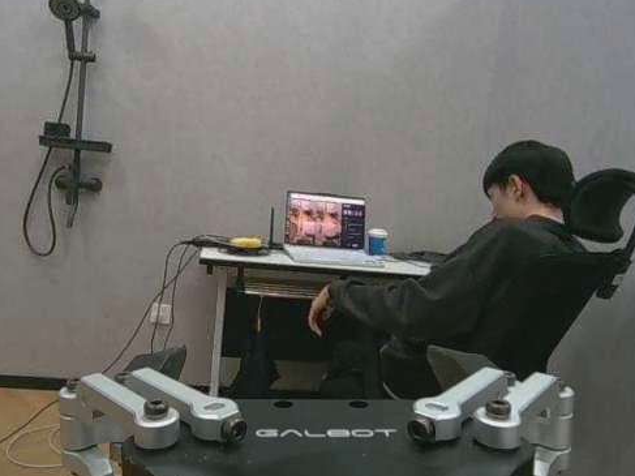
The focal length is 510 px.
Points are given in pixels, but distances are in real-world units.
- range the point at (419, 334) to the point at (374, 325): 0.1 m
- measured distance the point at (367, 137) to the point at (277, 158): 0.4 m
- the point at (505, 206) camera range: 1.3 m
